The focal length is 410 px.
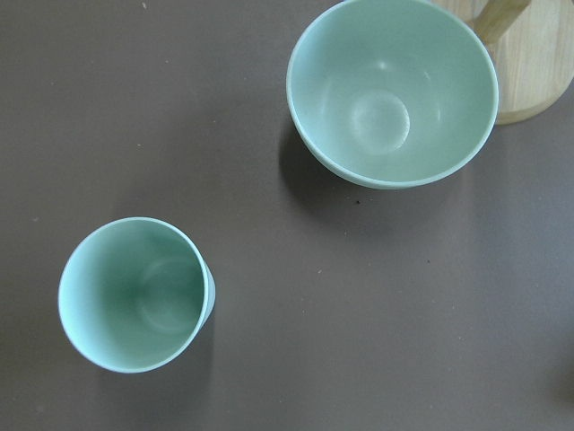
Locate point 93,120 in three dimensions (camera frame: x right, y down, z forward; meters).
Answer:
(-0.147, -0.071, 0.314)

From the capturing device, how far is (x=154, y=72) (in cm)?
32.2

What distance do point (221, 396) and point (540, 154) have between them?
0.289m

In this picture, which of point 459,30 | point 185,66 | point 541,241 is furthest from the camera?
point 185,66

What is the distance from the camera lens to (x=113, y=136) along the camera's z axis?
31.1 cm

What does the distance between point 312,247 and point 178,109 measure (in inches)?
5.75

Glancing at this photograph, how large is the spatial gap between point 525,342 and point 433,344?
6.3 centimetres

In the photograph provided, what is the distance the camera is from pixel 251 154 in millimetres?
310

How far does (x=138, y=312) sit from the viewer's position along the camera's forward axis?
0.281 meters

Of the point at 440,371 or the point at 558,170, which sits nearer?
the point at 440,371

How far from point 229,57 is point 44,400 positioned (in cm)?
27.7

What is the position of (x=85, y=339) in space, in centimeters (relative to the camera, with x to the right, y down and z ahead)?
(-10.4, 6.4, 21.2)

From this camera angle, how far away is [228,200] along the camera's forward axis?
0.303m

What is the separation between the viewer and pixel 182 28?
1.083 feet

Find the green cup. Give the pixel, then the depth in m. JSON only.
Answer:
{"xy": [134, 292], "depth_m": 0.282}

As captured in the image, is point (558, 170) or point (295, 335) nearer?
point (295, 335)

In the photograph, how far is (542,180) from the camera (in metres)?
0.308

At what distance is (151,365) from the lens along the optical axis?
0.203 metres
